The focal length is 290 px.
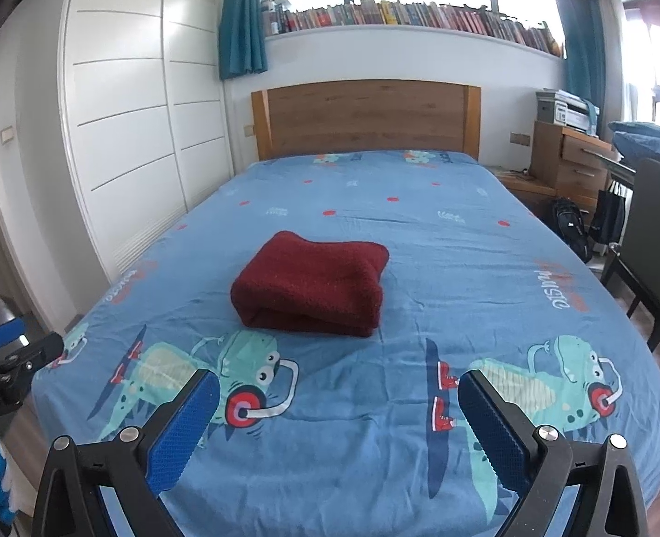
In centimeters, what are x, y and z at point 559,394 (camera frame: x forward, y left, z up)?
(29.1, -33.7, -17.9)

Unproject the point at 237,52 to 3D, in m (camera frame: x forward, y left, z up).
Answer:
(1.527, 0.656, 1.528)

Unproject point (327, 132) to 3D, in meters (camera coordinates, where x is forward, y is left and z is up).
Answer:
(1.822, 0.022, 0.930)

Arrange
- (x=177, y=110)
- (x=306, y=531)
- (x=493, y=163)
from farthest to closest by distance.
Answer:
(x=493, y=163) > (x=177, y=110) > (x=306, y=531)

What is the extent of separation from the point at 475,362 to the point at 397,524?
0.253 meters

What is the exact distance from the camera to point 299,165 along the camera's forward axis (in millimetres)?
1569

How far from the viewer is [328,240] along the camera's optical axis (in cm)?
72.9

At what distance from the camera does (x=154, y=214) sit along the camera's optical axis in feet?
4.165

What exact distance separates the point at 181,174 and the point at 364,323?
1.556 metres

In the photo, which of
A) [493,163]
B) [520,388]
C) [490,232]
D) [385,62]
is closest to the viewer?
[520,388]

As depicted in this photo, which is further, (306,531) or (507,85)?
(507,85)

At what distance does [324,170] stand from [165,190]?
868 mm

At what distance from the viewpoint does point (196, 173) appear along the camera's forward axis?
162.3cm

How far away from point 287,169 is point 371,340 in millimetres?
1261

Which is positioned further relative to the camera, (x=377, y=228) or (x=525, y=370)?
(x=377, y=228)

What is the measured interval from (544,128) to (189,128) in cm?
235.4

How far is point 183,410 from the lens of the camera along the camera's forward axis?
7.7 cm

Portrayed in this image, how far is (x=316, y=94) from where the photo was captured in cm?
169.6

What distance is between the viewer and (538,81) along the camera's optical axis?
4.436 feet

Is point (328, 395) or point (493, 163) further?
point (493, 163)

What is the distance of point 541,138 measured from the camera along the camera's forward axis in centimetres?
148.4

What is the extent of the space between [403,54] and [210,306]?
1943 millimetres

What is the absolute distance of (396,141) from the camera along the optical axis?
1.780 metres
